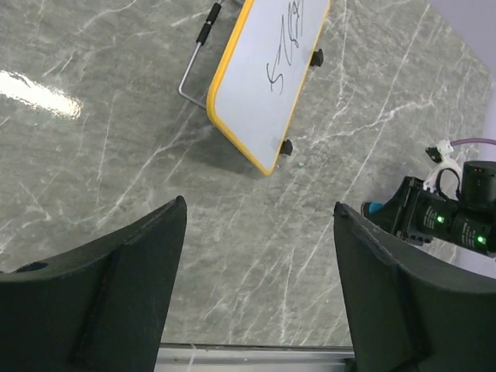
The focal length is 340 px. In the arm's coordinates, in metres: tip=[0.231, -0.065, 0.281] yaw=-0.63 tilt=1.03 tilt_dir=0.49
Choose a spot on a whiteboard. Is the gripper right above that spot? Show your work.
Whiteboard: at (258, 81)
Spot straight below the gripper: (122, 183)
Offset right in the image ≈ 0.102 m
Offset up in the image ≈ 0.106 m
Image right, in the arm's axes = (cos(yaw), sin(yaw)) = (cos(-0.63), sin(-0.63)) = (0.808, -0.589)
Image up, in the arm's axes = (-sin(yaw), cos(yaw)) = (0.589, 0.808)
Move = offset right · image right + offset up · image up = 0.102 · (0.808, -0.589) + 0.106 · (0.589, 0.808) = (0.145, 0.026) m
Goal = tip + move = (0.231, -0.065) + (0.145, 0.026) = (0.376, -0.039) m
Distance to move = √(0.145² + 0.026²) = 0.147 m
Lined up (within 0.02 m)? 0.147 ≥ 0.02, so no
